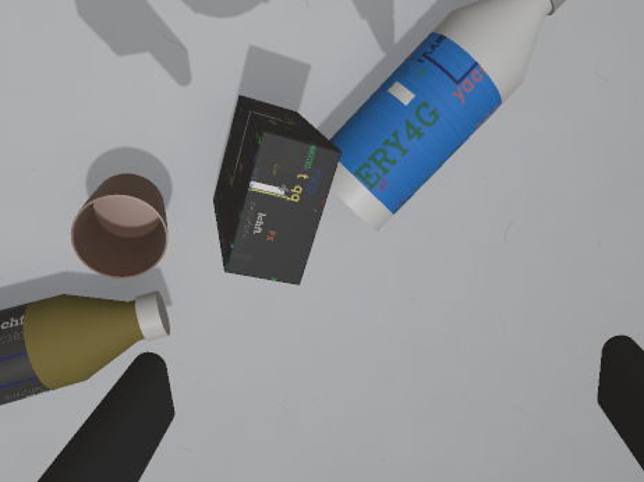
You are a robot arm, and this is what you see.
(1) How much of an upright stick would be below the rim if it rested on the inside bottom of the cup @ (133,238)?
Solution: 5.3 cm
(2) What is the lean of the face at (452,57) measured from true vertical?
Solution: 48 degrees
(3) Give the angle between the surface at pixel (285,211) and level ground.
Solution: 0 degrees
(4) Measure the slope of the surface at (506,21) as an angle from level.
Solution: 38 degrees
